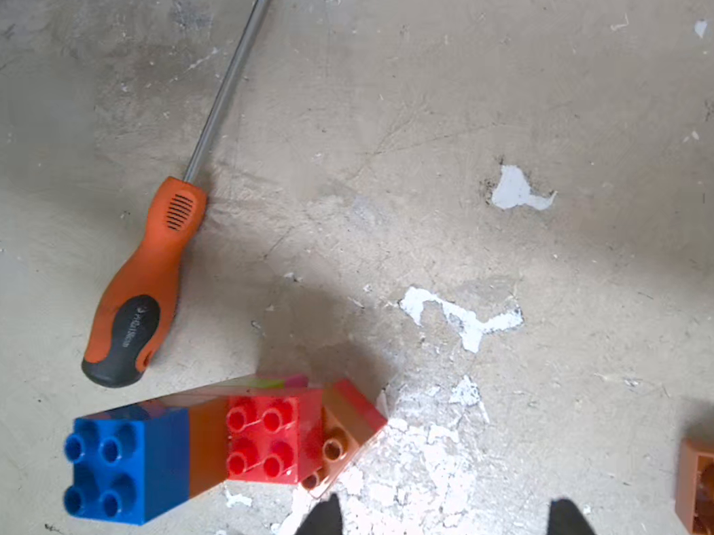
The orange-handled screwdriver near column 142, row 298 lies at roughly 0.260 meters from the camera.
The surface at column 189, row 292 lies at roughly 0.284 meters from the camera.
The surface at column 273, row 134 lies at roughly 0.269 meters from the camera.
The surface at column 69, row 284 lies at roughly 0.315 meters from the camera.
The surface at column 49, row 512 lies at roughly 0.312 meters from the camera.
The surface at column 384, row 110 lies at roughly 0.246 meters from the camera.
